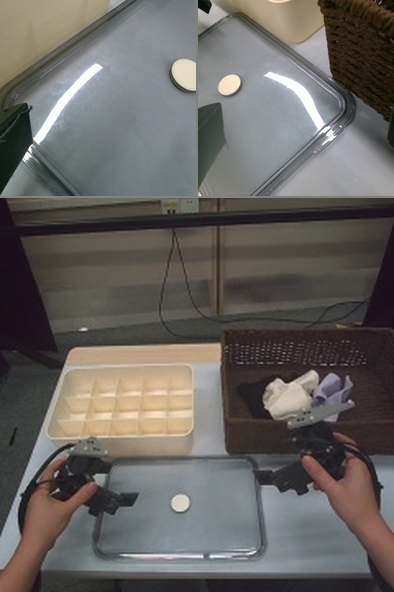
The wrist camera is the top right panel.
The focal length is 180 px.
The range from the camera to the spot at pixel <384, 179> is 7 inches.
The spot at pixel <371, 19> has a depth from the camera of 4 inches.
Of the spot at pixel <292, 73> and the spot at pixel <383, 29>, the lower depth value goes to the spot at pixel <383, 29>.
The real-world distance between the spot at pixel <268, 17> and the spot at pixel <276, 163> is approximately 8 inches.
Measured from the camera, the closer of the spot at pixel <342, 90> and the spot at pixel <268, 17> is the spot at pixel <342, 90>.
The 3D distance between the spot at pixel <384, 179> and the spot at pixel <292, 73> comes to 6 inches.
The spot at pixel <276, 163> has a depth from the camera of 7 inches.
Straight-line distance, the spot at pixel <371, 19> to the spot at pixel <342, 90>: 4 inches.
